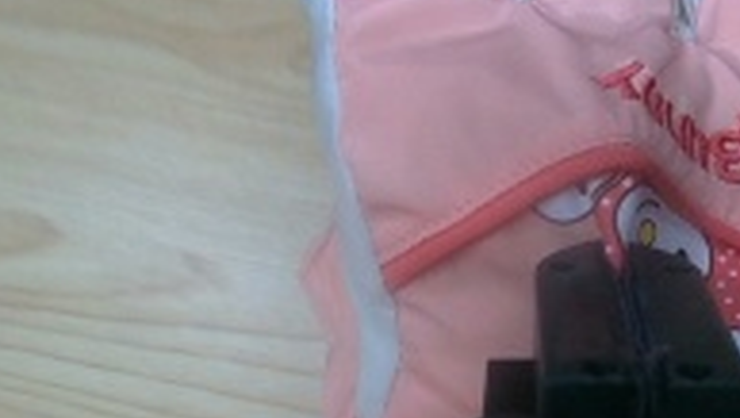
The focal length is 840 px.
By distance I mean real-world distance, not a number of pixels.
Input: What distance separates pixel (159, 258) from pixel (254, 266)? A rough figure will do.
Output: It's about 2 cm.
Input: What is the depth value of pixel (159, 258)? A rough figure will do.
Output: It's roughly 18 cm from the lens.
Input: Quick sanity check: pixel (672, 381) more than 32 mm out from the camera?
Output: Yep
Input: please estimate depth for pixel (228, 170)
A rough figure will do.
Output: That's 19 cm.
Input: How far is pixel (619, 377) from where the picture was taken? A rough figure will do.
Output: 7 cm, roughly.
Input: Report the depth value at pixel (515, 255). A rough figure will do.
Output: Its depth is about 10 cm.
